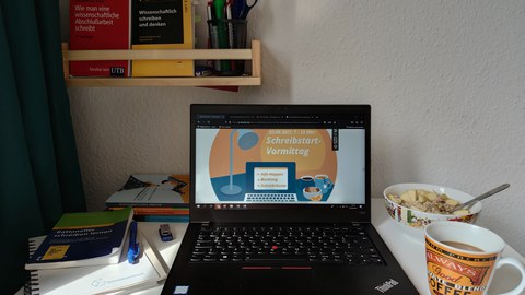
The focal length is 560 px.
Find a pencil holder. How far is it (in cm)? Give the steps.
Position in the image: (228, 40)
Edge pixels: (226, 20), (230, 74)
Span in the image = √((230 - 226)² + (74 - 20)²) = 54 px
Actual span ≈ 9.7 cm
Depth = focal length × actual span / span in the image = 560 × 9.7 / 54 = 100.6 cm
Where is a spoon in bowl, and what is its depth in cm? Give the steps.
Position in the image: (481, 197)
Edge pixels: (452, 211), (510, 185)
Span in the image = √((510 - 452)² + (211 - 185)²) = 64 px
Actual span ≈ 10.3 cm
Depth = focal length × actual span / span in the image = 560 × 10.3 / 64 = 90.1 cm
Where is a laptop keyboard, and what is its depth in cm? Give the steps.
Position in the image: (284, 245)
Edge pixels: (195, 245), (374, 247)
Span in the image = √((374 - 195)² + (247 - 245)²) = 179 px
Actual span ≈ 28.1 cm
Depth = focal length × actual span / span in the image = 560 × 28.1 / 179 = 87.9 cm
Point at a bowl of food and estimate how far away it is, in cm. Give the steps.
Position in the image: (427, 204)
Edge pixels: (385, 201), (480, 209)
Span in the image = √((480 - 385)² + (209 - 201)²) = 95 px
Actual span ≈ 15.9 cm
Depth = focal length × actual span / span in the image = 560 × 15.9 / 95 = 93.7 cm
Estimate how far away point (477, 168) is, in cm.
108.5
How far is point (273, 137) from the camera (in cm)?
95.9
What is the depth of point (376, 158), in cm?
109.6
